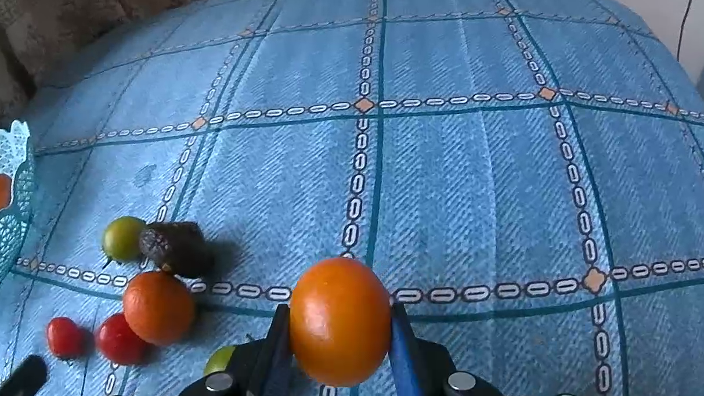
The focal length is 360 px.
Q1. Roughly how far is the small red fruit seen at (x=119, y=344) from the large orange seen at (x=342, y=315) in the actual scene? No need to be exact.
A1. Best guess: 5 inches.

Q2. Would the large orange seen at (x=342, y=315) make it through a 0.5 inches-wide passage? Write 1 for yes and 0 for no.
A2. 0

